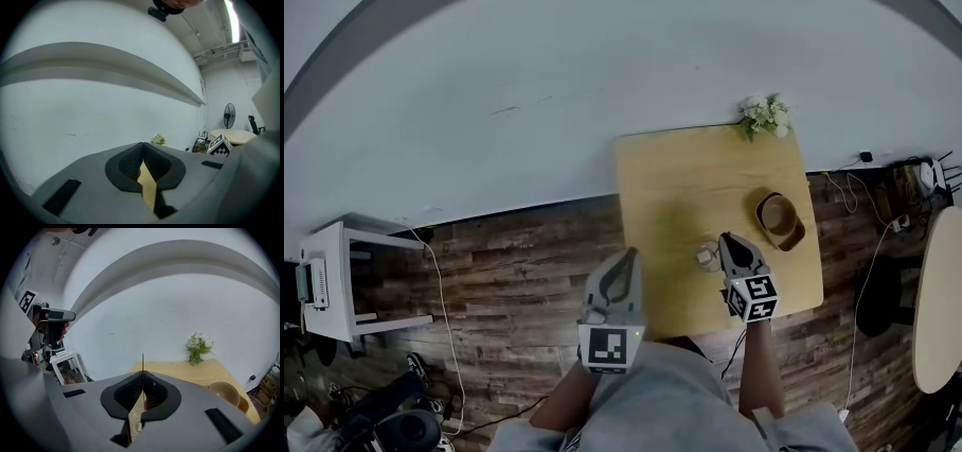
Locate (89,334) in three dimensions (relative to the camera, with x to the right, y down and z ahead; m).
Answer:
(-0.693, -0.066, 0.758)

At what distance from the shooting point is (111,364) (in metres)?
0.70

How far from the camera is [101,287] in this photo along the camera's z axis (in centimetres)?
49.8

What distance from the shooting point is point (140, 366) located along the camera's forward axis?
0.47m

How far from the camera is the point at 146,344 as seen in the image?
1.616ft

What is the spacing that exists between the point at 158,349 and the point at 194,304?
0.39m

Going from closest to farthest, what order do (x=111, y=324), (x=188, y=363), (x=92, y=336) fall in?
(x=188, y=363) < (x=111, y=324) < (x=92, y=336)

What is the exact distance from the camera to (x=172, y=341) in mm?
417

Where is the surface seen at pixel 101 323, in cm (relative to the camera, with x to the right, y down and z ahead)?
(-41.1, -16.6, 62.4)

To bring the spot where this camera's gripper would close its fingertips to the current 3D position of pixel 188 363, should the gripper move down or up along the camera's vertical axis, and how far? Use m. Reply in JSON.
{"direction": "down", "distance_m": 0.115}

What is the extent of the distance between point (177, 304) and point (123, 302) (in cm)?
40.3

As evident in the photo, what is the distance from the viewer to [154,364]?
0.48m

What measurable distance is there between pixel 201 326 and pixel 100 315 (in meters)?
0.87

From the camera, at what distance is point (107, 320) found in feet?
1.92

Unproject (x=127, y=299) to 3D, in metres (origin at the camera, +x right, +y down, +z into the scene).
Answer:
(-0.108, -0.312, 0.466)

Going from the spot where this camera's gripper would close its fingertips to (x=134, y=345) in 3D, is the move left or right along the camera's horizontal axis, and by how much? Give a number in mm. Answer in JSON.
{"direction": "left", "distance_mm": 45}

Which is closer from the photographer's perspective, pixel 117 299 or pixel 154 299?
pixel 154 299

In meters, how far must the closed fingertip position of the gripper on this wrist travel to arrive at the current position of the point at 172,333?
0.38

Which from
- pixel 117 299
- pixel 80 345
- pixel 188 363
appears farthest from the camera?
pixel 80 345

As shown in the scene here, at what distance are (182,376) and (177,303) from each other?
1.421 ft

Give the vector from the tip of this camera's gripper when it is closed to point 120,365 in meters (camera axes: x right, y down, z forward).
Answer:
(-0.213, 0.223, 0.546)

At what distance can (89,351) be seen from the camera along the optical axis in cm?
84.6

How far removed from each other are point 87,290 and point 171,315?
2.622ft

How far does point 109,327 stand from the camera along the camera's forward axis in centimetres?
59.5

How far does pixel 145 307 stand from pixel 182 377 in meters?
0.49

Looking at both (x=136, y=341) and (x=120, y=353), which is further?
(x=120, y=353)

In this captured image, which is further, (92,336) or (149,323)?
(92,336)
